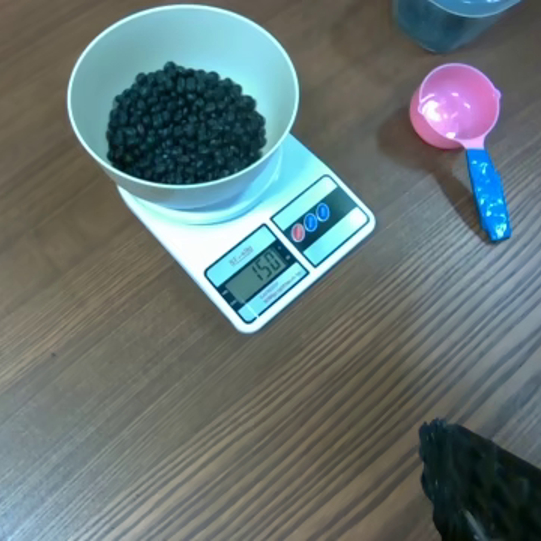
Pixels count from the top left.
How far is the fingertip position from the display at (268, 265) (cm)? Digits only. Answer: 30
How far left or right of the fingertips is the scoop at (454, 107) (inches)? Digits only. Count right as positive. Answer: +9
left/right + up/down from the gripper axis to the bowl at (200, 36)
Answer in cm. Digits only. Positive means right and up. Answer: -1, +7
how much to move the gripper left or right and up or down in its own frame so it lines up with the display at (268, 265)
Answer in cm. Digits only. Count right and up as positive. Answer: +5, -10
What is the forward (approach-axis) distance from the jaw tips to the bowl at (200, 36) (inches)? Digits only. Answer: 15
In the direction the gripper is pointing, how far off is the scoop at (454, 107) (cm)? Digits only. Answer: 38
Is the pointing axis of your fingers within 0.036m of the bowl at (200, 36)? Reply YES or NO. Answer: NO
